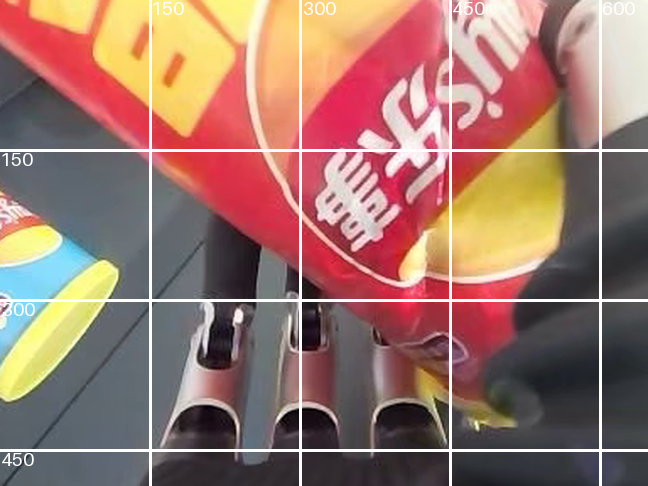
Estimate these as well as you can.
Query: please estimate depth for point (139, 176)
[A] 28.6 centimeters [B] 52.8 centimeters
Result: [B] 52.8 centimeters
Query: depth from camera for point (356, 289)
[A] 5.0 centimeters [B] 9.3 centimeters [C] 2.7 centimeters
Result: [B] 9.3 centimeters
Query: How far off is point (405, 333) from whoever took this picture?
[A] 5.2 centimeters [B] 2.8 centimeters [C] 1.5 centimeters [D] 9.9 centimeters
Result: [D] 9.9 centimeters
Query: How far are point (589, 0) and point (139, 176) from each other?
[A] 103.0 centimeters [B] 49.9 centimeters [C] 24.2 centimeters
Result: [B] 49.9 centimeters
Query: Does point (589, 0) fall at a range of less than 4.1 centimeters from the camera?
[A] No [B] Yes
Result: [A] No
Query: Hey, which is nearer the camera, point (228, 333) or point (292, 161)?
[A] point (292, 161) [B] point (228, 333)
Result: [A] point (292, 161)
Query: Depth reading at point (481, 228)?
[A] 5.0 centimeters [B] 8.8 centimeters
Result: [B] 8.8 centimeters
